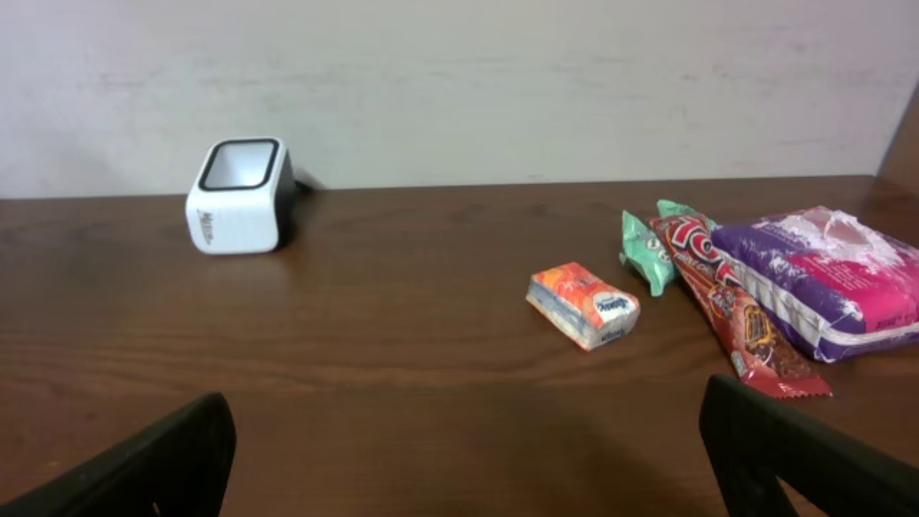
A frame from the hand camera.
1. Range to the red wrapper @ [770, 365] (metres)? Leave out the unit.
0.309
2. Tell me the sideways distance I'd have to cover to line up with the red wrapper. Give it in metres. Leave out the unit. Count left as positive.
-0.210
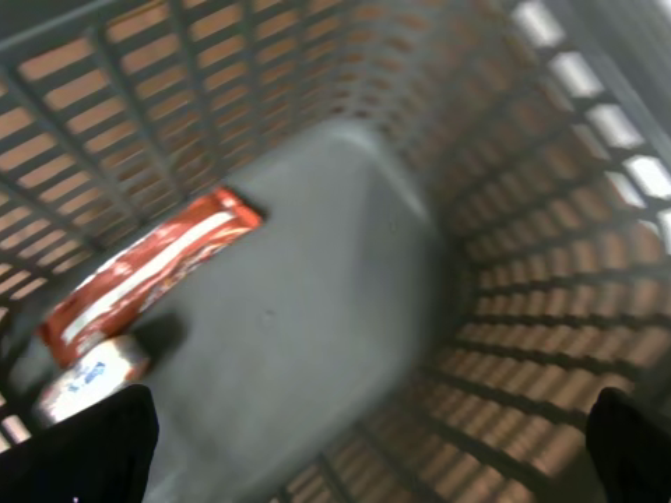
3. Range to the red wrapper (metres)? Leave out the unit.
0.334
4. Tell me the sideways distance I'd have to cover to line up with the red wrapper. Give it in metres. Leave out the unit. Positive means left.
0.174
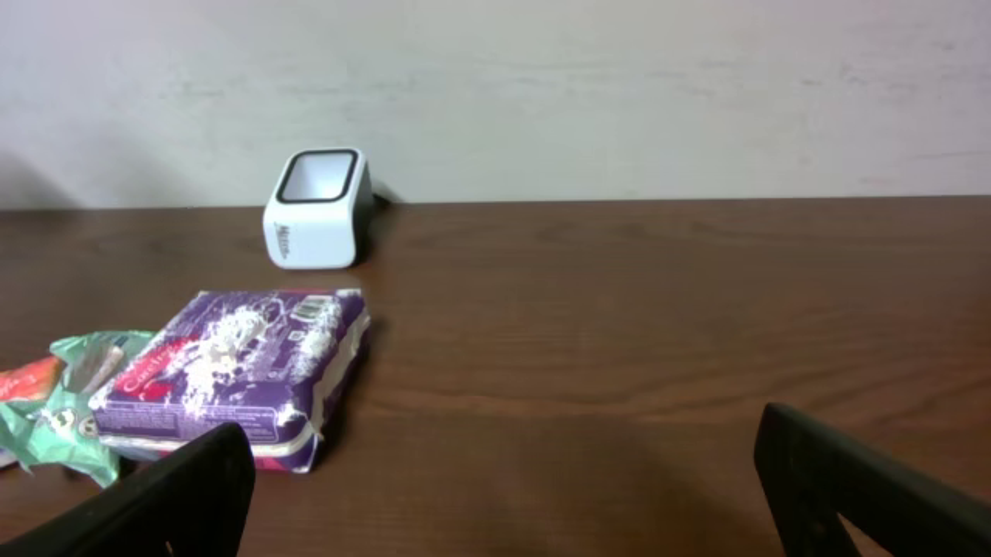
5. Range to the barcode @ [312, 307] (metres)? Leave out the unit.
0.338
6. Tell me the sideways distance I'd have to cover to line up with the barcode @ [312, 307]. Give it in metres. Leave out the unit. Use signs: + is left.
0.122
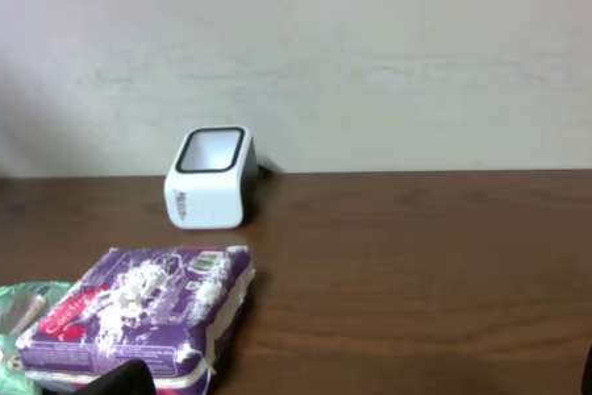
7. Range to the barcode @ [208, 258] (metres)? Leave out the unit.
0.343
8. Tell me the sideways distance I'd have to cover to line up with the barcode @ [208, 258]. Give it in metres. Leave out the unit. Use signs: + is left.
0.122
